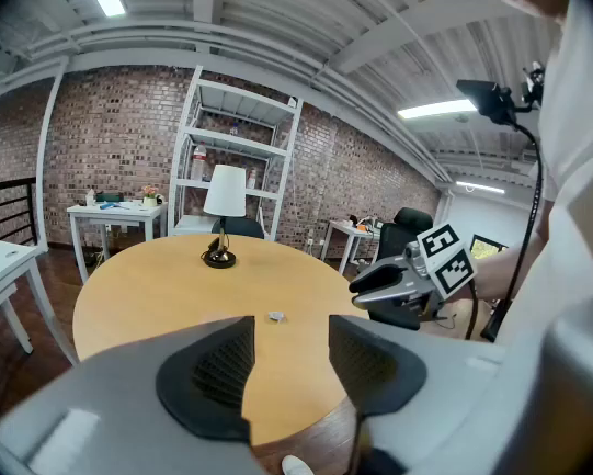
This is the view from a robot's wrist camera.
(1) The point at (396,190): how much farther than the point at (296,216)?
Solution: 3.0 feet
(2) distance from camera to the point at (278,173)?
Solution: 7.1 feet
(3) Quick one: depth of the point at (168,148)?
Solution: 4.9 feet
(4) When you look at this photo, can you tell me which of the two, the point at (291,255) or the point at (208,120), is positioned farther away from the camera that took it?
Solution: The point at (208,120)
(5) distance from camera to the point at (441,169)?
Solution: 11.1 feet
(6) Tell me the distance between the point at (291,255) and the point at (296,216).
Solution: 5.5 feet
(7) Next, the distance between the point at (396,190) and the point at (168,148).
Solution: 14.0 feet
